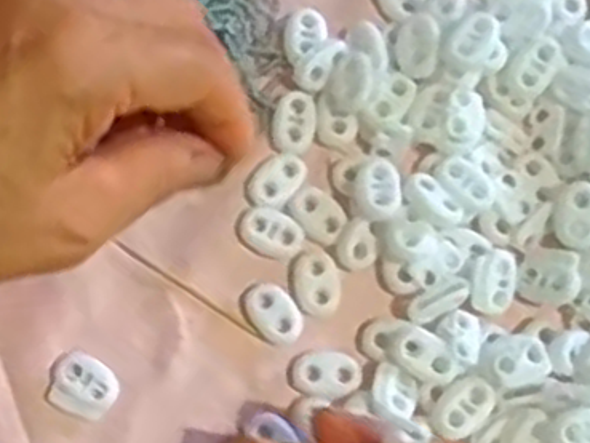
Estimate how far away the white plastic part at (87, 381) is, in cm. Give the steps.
Edge pixels: (50, 369), (115, 402)
Real size: about 2.4 cm
Apparent size = sqrt((115 - 50)^2 + (402 - 369)^2) = 73 px
Focal length: about 1020 px
Depth = focal length * real size / apparent size = 1020 * 2.4 / 73 = 33.5 cm
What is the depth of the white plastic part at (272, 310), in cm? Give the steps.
Edge pixels: (250, 286), (294, 341)
Real size: about 2.4 cm
Apparent size = sqrt((294 - 250)^2 + (341 - 286)^2) = 70 px
Depth = focal length * real size / apparent size = 1020 * 2.4 / 70 = 35.0 cm
